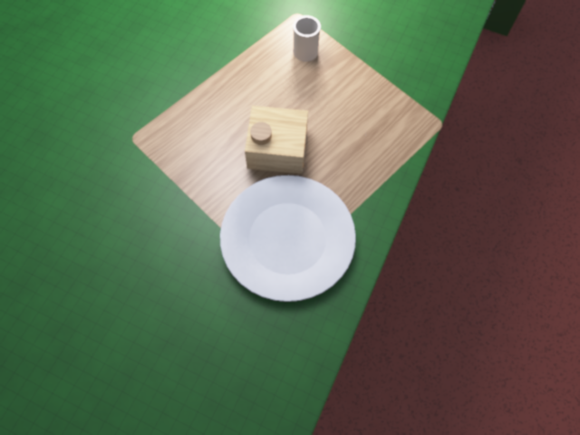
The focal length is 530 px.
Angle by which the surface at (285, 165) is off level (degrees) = 90
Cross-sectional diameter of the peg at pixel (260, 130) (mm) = 40
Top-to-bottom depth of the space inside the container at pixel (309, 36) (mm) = 74
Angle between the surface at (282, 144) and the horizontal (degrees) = 0
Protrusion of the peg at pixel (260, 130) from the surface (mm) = 18
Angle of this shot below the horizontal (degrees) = 66
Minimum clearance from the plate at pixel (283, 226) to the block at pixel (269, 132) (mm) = 16
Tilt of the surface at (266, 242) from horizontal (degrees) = 0
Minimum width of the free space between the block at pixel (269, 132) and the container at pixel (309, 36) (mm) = 177
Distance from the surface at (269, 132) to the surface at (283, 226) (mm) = 178
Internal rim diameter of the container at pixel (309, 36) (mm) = 49
